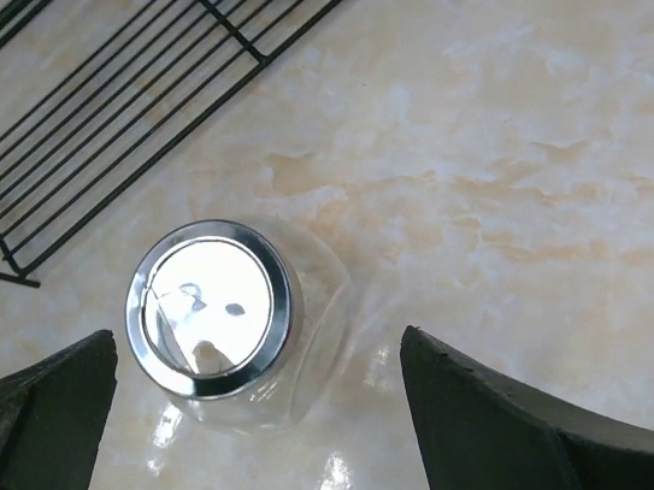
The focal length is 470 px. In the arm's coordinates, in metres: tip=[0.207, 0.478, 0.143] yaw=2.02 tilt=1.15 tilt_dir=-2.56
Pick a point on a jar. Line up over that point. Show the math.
Jar: at (239, 305)
Spot straight below the gripper: (277, 347)
Offset right in the image: about -0.014 m
Offset up in the image: about 0.015 m
Image right, in the arm's axes = (cos(yaw), sin(yaw)) = (cos(2.02), sin(2.02)) = (-0.434, 0.901)
Image up, in the arm's axes = (-sin(yaw), cos(yaw)) = (-0.901, -0.434)
Move = offset right * image right + offset up * image up = -0.014 * (-0.434, 0.901) + 0.015 * (-0.901, -0.434) = (-0.007, -0.019) m
New position = tip + move = (0.207, 0.478) + (-0.007, -0.019) = (0.200, 0.459) m
Length of the move = sqrt((-0.007)^2 + (-0.019)^2) = 0.02025 m
Already lined up (within 0.02 m)? 0.02025 >= 0.02, so no
